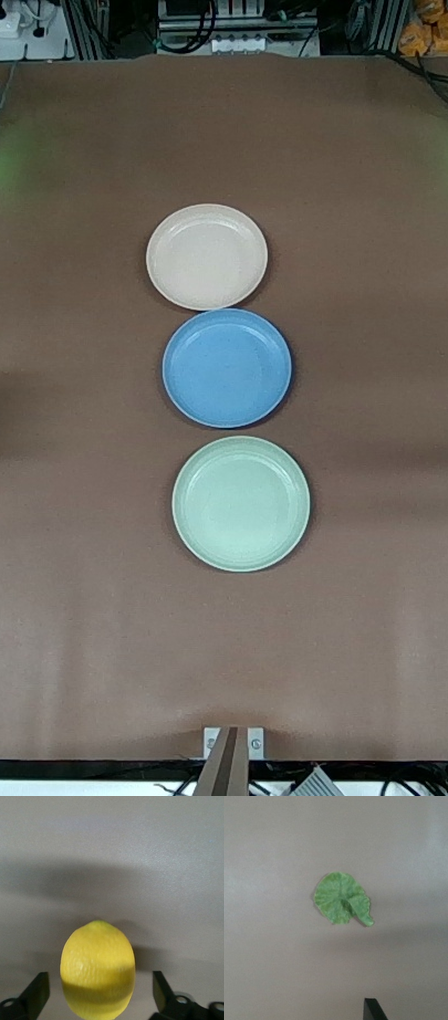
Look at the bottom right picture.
Fingertips to the lettuce at (341, 897), what's the distance? Tell me briefly.
Answer: approx 16.2 inches
